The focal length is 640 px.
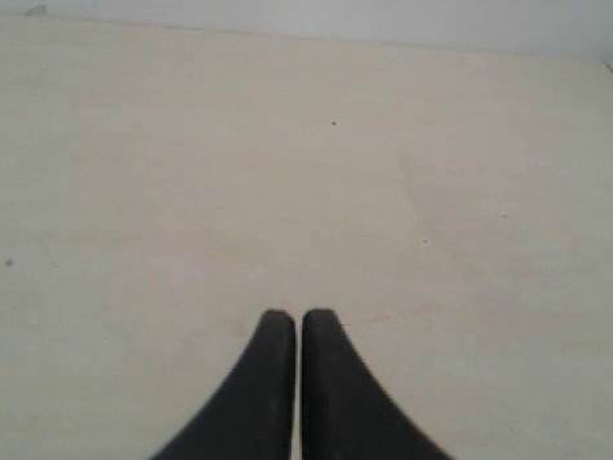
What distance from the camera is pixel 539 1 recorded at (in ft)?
2.003

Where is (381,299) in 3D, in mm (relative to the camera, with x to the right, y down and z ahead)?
(41, 39, 360)

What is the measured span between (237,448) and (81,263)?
31.0cm

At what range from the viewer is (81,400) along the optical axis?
0.294m

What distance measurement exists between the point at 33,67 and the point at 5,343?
0.308 meters

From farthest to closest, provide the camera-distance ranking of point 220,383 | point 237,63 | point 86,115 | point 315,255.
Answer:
1. point 237,63
2. point 86,115
3. point 315,255
4. point 220,383

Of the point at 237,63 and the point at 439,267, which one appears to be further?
the point at 237,63

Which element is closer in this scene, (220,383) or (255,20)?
(220,383)

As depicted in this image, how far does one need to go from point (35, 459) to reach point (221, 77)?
367 mm

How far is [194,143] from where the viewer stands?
1.545 feet

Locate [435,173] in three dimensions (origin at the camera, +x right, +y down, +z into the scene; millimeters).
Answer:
(94, -41, 467)

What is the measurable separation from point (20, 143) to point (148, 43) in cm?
19.6

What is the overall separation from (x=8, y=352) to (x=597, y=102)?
520mm

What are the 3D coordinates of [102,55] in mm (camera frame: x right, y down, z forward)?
(-183, -157, 571)

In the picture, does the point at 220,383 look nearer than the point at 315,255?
Yes

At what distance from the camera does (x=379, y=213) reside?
1.384 feet

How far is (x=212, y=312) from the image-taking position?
341 millimetres

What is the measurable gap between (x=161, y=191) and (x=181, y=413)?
170 millimetres

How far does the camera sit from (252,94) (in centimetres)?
53.7

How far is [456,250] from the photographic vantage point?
40.0 centimetres

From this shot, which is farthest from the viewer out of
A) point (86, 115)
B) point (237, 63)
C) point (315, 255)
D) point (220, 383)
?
point (237, 63)

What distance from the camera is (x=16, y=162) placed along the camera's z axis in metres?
0.432

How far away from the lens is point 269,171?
1.471 feet
